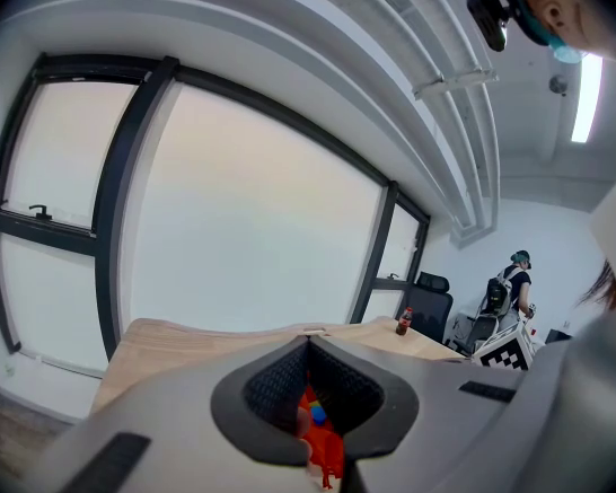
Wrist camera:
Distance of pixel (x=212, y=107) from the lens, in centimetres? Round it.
Its depth is about 64 centimetres.
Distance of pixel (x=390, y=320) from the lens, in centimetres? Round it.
Its depth is about 102 centimetres.
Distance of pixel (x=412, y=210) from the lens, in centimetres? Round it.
Its depth is about 156 centimetres.
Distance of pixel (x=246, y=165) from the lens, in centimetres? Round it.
Its depth is about 79 centimetres.
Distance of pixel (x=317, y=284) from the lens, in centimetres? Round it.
Its depth is about 116 centimetres.
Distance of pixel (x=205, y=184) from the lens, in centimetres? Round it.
Its depth is about 71 centimetres.
